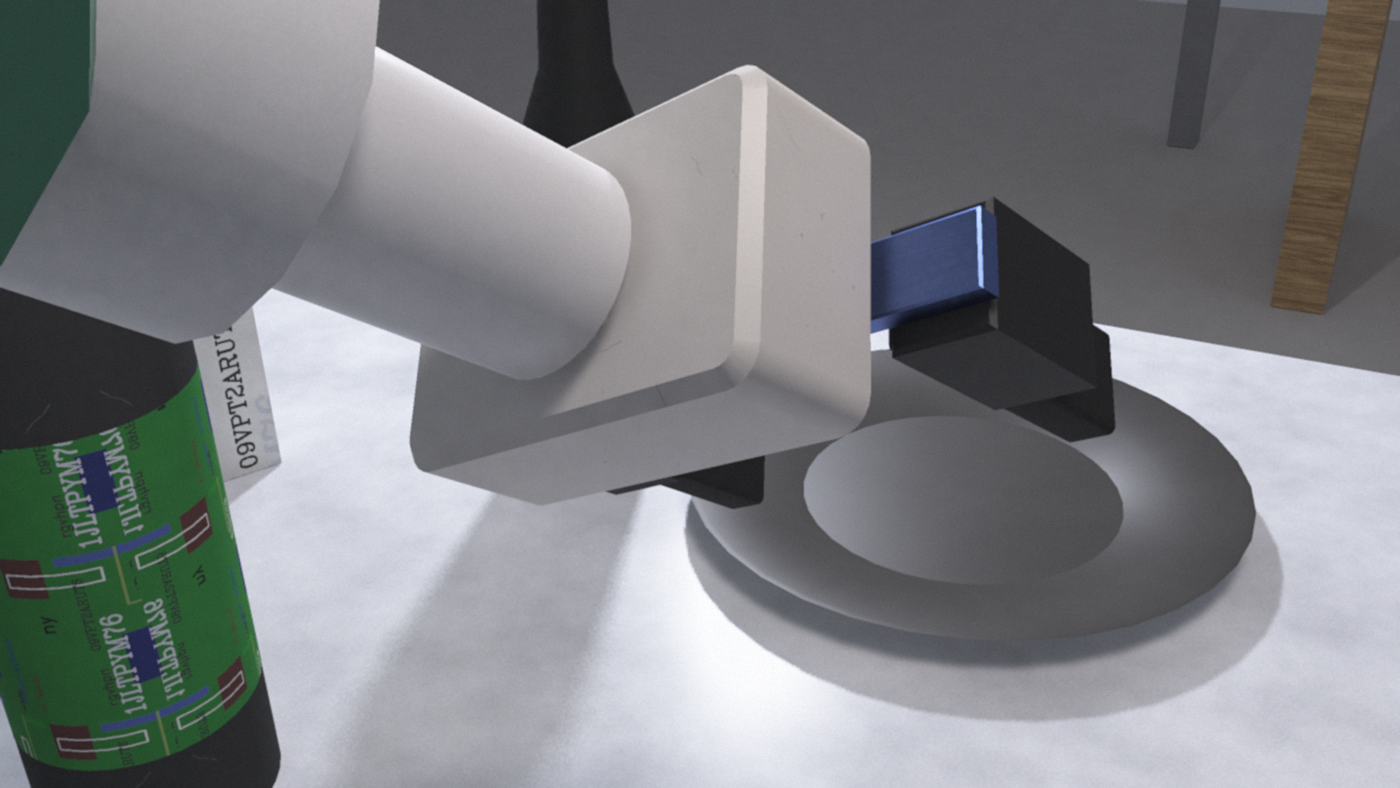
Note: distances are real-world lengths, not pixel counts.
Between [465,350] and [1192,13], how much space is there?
3.276 metres

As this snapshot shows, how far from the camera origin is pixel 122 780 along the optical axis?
41.2 centimetres

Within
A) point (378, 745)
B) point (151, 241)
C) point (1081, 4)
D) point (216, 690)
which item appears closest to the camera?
point (151, 241)

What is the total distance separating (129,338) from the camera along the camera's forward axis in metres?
0.362

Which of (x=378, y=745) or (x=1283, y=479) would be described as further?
(x=1283, y=479)

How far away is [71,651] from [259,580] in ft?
0.569

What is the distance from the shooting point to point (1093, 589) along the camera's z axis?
527mm

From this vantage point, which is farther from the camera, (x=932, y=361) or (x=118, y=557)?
(x=118, y=557)

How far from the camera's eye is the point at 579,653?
20.31 inches

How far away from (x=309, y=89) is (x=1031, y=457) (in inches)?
19.60

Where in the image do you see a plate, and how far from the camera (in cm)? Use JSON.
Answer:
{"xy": [995, 516], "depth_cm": 58.5}

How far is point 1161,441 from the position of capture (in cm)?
62.2

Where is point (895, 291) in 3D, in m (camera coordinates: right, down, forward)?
(0.034, -0.018, 0.241)

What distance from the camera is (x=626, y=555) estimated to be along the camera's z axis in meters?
0.572

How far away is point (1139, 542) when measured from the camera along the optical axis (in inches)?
22.04

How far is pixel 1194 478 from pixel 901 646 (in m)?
0.168

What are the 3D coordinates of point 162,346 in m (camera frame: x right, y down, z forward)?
(-0.146, -0.013, 0.374)

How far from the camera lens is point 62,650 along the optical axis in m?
0.388
